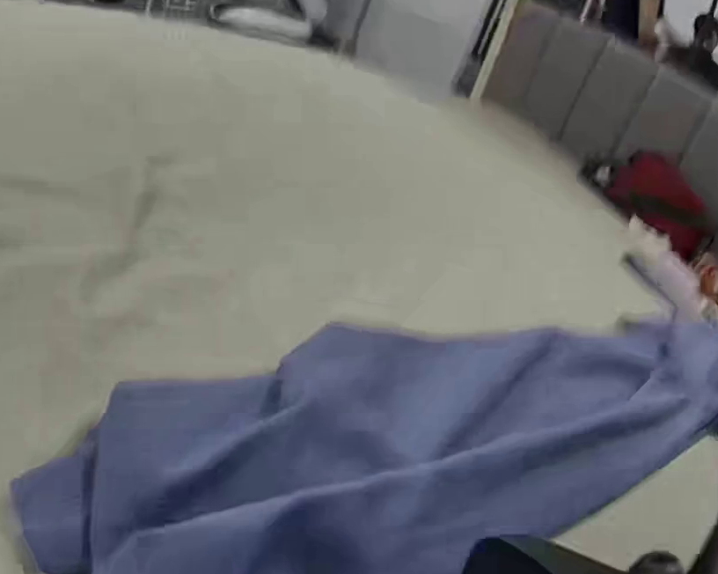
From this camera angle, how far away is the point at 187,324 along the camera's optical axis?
0.760 feet

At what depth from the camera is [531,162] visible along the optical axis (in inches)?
40.15

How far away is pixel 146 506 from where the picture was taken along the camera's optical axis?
136 mm

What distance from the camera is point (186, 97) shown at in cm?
50.0

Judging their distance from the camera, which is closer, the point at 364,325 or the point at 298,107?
the point at 364,325

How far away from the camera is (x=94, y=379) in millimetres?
181

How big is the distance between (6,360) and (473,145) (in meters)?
0.855

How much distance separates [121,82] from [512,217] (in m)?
0.490

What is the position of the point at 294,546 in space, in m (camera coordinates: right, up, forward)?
(-0.017, -0.085, 0.151)

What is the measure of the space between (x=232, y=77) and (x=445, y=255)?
0.416 metres

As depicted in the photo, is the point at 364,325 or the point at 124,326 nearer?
the point at 124,326

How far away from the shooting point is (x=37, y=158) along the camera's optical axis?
0.289 m

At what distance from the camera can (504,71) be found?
1387mm

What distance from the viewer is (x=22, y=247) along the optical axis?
0.713ft

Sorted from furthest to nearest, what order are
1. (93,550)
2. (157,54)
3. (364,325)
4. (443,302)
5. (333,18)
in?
(333,18) → (157,54) → (443,302) → (364,325) → (93,550)

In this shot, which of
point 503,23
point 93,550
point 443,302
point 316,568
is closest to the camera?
point 93,550

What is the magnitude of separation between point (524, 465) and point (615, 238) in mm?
759

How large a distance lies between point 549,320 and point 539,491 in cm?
22.5

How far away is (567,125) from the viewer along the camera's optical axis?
4.052ft

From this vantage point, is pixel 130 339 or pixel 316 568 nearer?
pixel 316 568

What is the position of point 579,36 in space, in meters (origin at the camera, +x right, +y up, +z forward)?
(0.626, 0.637, 1.179)

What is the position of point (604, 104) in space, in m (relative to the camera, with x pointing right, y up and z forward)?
(0.641, 0.438, 1.142)

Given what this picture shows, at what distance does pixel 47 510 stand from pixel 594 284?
24.06 inches
